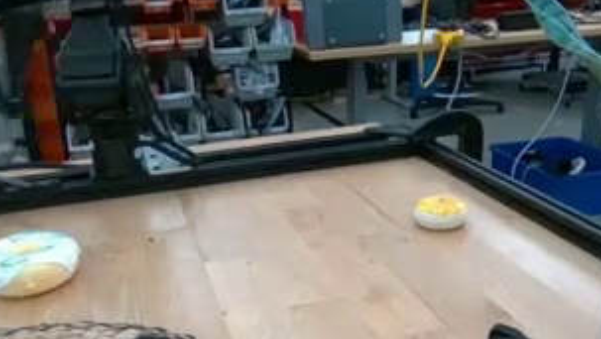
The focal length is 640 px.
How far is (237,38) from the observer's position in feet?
7.729

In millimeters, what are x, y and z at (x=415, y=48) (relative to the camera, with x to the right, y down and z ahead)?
(402, -420, 2352)

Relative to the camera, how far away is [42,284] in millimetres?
498

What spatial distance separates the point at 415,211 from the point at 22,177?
1.480ft

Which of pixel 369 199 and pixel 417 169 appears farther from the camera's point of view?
pixel 417 169

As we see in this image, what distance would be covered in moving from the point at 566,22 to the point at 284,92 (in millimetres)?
2175

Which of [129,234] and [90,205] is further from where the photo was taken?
[90,205]

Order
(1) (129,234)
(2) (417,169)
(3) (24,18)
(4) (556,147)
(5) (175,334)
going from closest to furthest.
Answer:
(5) (175,334)
(3) (24,18)
(1) (129,234)
(2) (417,169)
(4) (556,147)

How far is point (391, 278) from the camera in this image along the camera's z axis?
0.500 m

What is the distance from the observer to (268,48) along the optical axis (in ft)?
7.627

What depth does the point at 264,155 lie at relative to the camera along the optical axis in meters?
0.784

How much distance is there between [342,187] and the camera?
71.3cm

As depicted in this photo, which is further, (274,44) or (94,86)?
(274,44)

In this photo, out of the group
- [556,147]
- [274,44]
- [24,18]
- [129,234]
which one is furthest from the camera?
[556,147]

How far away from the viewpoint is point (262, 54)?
91.54 inches

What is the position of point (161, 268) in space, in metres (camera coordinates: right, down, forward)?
(-0.118, 0.084, 0.536)

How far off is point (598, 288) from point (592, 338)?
0.073 metres

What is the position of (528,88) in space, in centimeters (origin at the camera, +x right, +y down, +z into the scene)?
(136.2, -47.6, 399.8)

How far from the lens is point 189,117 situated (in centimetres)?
243.7

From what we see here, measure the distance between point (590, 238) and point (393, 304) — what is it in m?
0.188

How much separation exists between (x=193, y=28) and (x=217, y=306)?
1991 mm

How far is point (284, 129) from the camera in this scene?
8.193ft

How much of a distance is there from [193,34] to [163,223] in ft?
5.920
